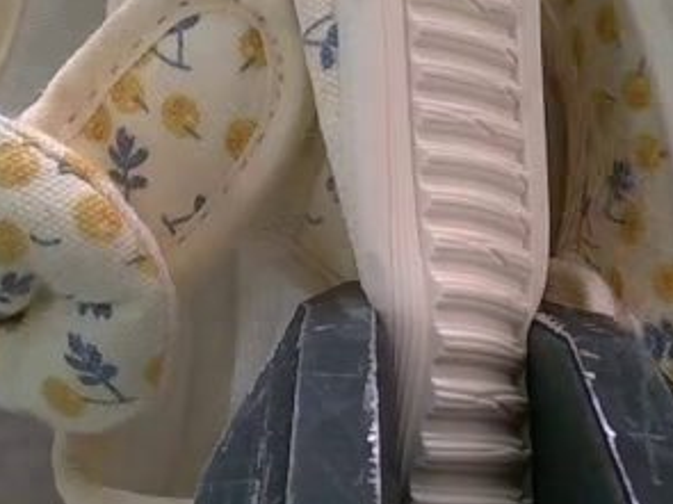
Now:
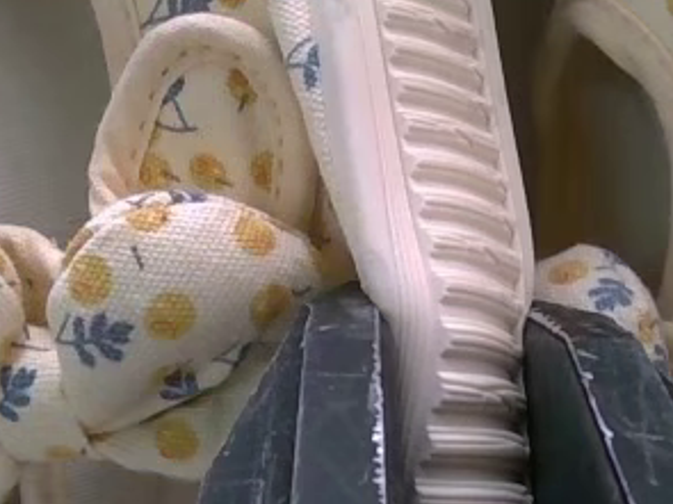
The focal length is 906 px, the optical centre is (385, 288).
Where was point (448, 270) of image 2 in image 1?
moved
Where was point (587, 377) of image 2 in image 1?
on the gripper
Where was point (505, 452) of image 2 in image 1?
moved
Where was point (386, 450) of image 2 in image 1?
on the gripper
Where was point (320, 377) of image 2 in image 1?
on the gripper
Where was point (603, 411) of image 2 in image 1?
on the gripper
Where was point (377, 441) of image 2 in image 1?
on the gripper
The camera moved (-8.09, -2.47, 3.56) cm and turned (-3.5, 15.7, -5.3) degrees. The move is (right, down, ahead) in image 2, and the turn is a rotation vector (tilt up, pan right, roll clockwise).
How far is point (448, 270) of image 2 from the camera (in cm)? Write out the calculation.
In image 1: it moved, so can't triangulate
Depth by eye: about 9.1 cm
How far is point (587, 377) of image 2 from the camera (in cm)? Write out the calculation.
In image 1: it moves with the camera, so can't triangulate
Depth by eye: about 7.7 cm
